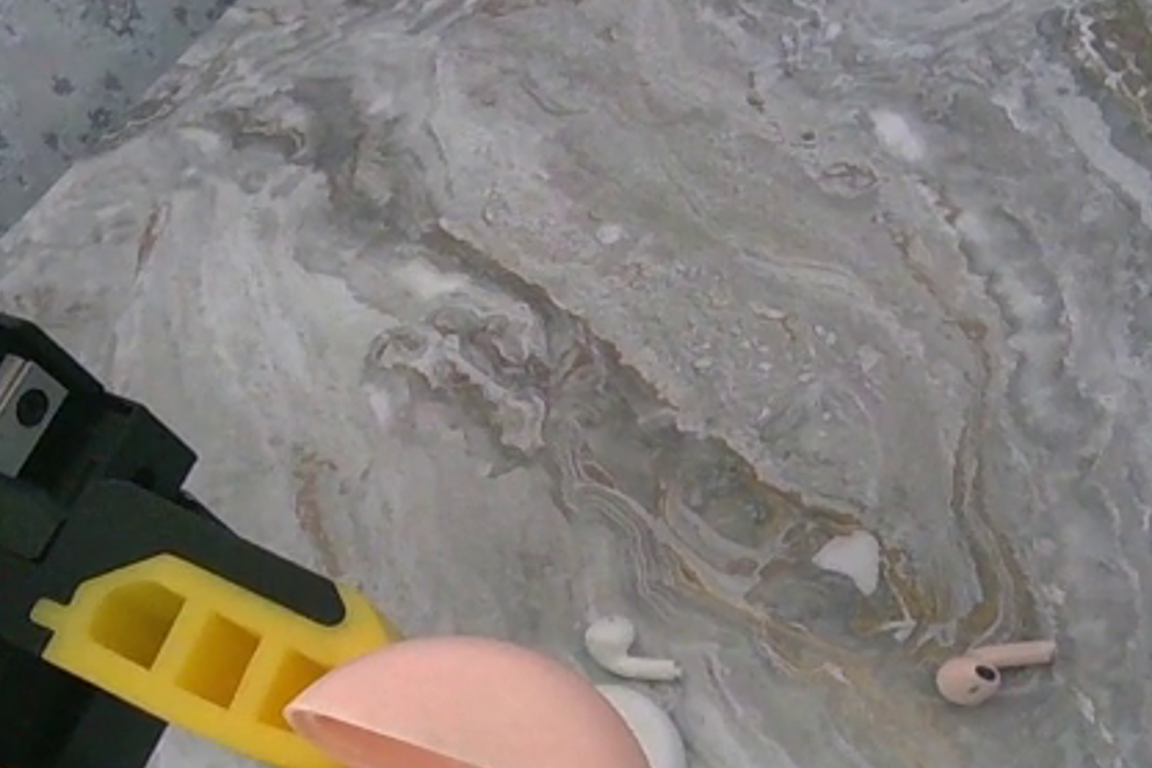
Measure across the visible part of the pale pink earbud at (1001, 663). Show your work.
Actual size ≈ 3.3 cm
Edges: (942, 693), (1046, 641)
Size in the image = √((1046 - 942)² + (693 - 641)²) = 116 px
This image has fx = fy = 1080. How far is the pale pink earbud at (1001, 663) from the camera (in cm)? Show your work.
Depth = focal length · actual size / size in the image = 1080 · 3.3 / 116 = 30.7 cm
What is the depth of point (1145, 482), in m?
0.308
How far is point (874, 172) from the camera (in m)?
0.400
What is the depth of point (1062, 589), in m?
0.302
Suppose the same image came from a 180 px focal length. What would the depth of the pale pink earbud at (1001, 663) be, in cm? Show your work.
Depth = focal length · actual size / size in the image = 180 · 3.3 / 116 = 5.1 cm
